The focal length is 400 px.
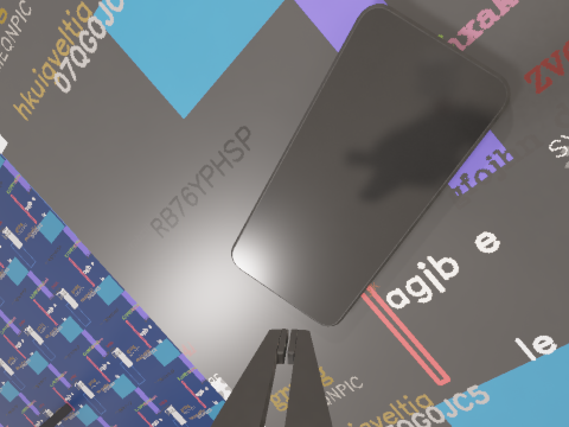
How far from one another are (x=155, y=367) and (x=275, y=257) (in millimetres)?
1516

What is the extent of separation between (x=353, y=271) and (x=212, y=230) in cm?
8.8

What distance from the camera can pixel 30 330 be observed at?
1732 mm

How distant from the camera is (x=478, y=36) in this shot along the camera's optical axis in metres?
0.163

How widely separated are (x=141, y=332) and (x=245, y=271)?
1439mm

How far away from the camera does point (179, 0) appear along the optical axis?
0.670 feet

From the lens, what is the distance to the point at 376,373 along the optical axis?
0.759 feet

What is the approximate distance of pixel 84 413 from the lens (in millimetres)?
1787

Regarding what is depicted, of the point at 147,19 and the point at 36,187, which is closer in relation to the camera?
the point at 147,19

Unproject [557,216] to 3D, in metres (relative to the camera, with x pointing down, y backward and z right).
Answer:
(0.001, -0.173, 0.125)

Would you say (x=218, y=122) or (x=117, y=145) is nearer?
(x=218, y=122)

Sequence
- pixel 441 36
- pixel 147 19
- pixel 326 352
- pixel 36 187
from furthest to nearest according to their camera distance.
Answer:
pixel 36 187 > pixel 326 352 > pixel 147 19 > pixel 441 36

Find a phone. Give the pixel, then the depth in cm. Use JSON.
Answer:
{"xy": [366, 161], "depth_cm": 18.8}

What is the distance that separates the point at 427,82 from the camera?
16.8 centimetres

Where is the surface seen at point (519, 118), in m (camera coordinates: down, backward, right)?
(-0.042, -0.167, 0.103)

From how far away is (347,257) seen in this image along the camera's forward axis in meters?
0.206

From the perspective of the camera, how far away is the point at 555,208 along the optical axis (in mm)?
172

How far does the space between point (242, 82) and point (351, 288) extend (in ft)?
0.401
